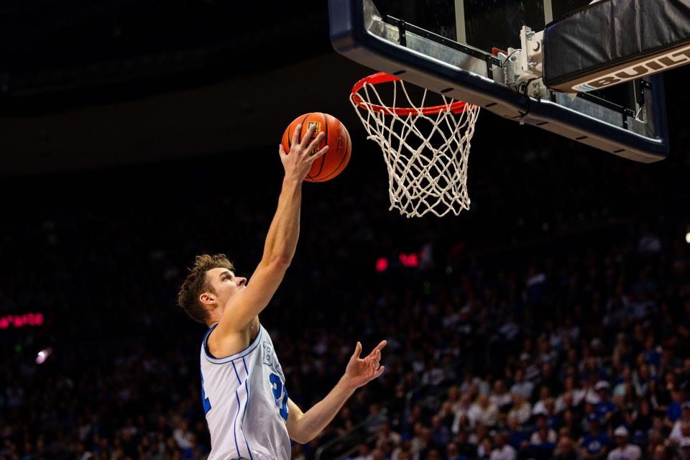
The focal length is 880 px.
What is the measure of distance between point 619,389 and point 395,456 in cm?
243

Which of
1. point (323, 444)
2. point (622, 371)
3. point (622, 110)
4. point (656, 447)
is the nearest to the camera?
point (622, 110)

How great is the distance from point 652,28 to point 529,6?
2.76 ft

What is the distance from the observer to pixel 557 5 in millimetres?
4391

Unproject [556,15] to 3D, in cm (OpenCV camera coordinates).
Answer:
(105, -106, 437)

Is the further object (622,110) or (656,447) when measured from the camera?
(656,447)

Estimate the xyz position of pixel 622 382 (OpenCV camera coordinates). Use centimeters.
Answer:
(272, 150, 866)

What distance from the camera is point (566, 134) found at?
4.19 m

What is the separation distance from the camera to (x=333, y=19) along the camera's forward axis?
129 inches

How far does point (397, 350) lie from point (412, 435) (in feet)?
7.03

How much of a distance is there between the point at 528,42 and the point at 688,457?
15.5ft

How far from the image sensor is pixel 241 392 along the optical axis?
3.24 meters

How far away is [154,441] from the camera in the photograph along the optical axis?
12.3 metres

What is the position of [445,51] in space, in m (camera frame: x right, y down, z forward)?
(0.42, -0.76, 3.73)

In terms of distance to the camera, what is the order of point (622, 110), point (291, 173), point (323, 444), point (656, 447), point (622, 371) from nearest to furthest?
point (291, 173), point (622, 110), point (656, 447), point (622, 371), point (323, 444)

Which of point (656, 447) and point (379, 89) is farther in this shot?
point (656, 447)

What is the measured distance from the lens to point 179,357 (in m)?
14.5

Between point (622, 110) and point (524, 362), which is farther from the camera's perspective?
point (524, 362)

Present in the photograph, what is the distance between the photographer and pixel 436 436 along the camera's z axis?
9.41 meters

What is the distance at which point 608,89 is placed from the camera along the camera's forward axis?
14.6 feet

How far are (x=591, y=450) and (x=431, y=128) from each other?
4155mm

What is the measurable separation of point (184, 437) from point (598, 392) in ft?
18.7

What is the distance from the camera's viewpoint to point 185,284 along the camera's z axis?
3631mm
